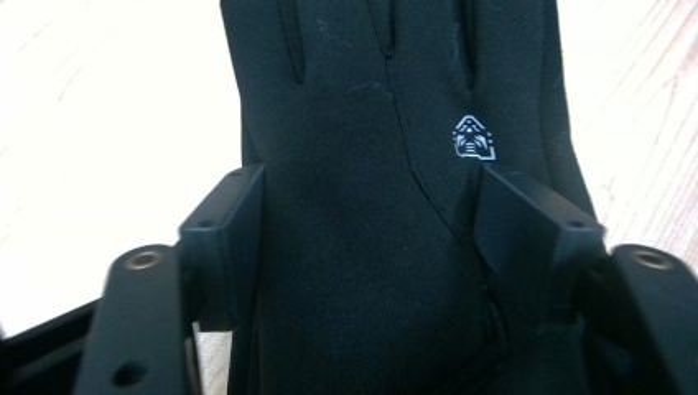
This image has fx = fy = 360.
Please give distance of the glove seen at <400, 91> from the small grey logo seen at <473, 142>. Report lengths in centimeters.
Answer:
Just about 2.7 centimeters.
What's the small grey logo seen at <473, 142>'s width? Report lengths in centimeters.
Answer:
Something like 1.1 centimeters.
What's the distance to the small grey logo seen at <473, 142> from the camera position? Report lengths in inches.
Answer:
Estimated at 4.2 inches.
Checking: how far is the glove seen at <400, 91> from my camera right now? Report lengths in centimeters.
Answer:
About 10.8 centimeters.
